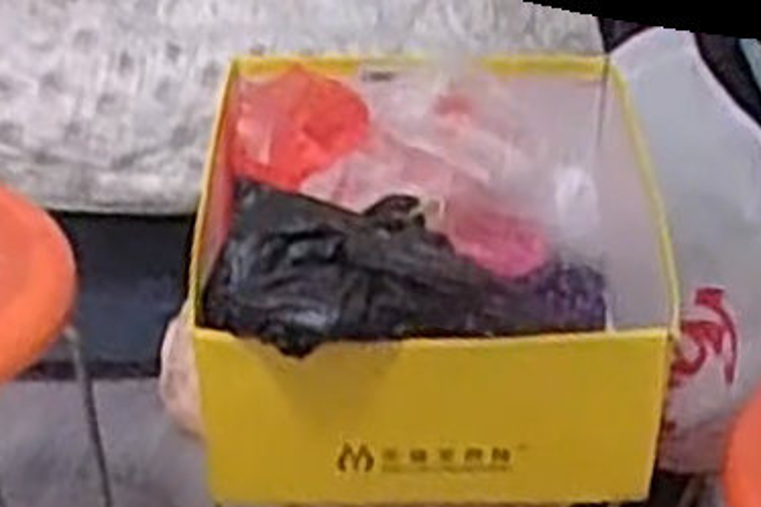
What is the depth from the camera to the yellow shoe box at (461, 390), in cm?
93.2
